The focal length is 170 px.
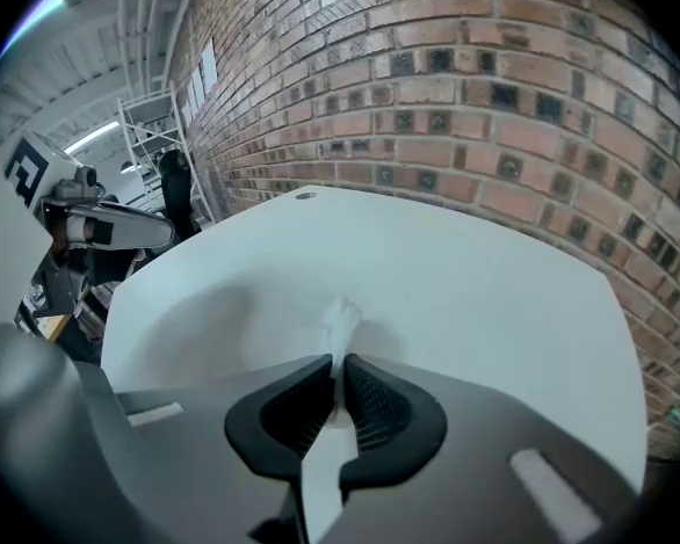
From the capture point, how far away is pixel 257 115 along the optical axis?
0.50m

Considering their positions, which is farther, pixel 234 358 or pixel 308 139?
pixel 308 139

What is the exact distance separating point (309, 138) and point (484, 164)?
1.502 ft

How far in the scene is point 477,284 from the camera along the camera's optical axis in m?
0.17

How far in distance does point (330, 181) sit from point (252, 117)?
0.48 metres

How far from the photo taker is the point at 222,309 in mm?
171

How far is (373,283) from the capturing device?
18.2 cm

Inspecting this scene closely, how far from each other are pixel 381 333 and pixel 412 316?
0.03m

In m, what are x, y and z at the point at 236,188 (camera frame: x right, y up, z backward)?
(-0.675, 0.542, -0.977)

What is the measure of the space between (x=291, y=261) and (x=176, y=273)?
21.1cm

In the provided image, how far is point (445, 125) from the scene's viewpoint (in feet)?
0.77

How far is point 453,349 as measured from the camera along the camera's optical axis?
0.12 meters

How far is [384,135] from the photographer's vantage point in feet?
1.04

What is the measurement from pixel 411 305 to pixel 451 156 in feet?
1.01

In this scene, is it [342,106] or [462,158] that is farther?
[342,106]

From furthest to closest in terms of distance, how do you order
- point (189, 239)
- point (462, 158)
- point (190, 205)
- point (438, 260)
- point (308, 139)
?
point (190, 205)
point (308, 139)
point (189, 239)
point (462, 158)
point (438, 260)

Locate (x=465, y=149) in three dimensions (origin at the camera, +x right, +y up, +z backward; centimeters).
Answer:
(22.9, 22.3, -23.7)

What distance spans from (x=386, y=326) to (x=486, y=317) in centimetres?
10.0

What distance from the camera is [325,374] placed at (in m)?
0.10

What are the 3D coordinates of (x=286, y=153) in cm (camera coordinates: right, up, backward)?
(-19.1, 41.8, -53.5)

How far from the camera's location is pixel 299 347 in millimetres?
135

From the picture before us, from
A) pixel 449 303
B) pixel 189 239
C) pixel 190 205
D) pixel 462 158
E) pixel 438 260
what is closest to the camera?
pixel 449 303
